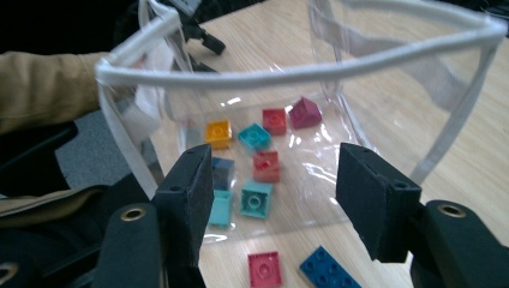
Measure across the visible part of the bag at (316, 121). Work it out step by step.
Actual span ~ 23.9 cm
Edge pixels: (107, 121), (465, 121)
Apparent span = 465 - 107 = 358 px
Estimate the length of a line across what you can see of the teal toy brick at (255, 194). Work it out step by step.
Actual span ~ 3.9 cm
Edge pixels: (252, 216), (258, 182)
Apparent span = sqrt((258 - 252)**2 + (216 - 182)**2) = 35 px
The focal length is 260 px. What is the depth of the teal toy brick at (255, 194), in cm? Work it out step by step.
Distance from the camera = focal length * actual span / apparent span = 260 * 3.9 / 35 = 29.0 cm
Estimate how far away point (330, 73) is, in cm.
13.2
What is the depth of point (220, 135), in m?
0.35
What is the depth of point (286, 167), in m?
0.33
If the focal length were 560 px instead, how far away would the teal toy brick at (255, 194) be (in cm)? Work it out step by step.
Distance from the camera = focal length * actual span / apparent span = 560 * 3.9 / 35 = 62.4 cm
